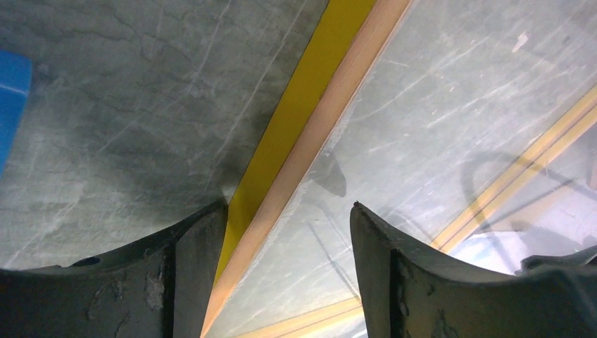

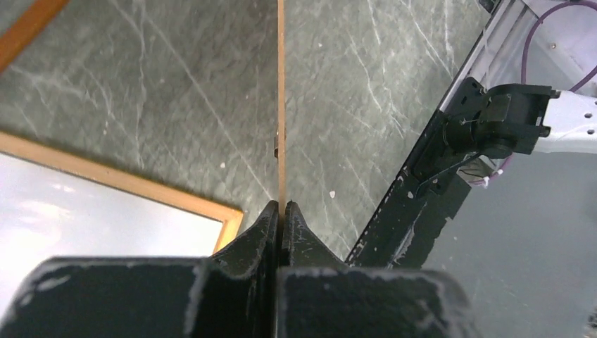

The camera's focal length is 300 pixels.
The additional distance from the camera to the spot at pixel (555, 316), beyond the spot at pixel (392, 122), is 9cm.
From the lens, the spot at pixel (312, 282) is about 3cm away.
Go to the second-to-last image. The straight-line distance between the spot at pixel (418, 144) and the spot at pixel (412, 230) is 15cm.
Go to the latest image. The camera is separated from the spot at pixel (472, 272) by 51cm.
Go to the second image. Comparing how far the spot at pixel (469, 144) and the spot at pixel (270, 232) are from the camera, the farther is the spot at pixel (469, 144).
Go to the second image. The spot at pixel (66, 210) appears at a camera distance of 35cm.
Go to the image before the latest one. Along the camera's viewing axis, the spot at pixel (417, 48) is 14cm out.
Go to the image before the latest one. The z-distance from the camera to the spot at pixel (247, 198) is 14cm.
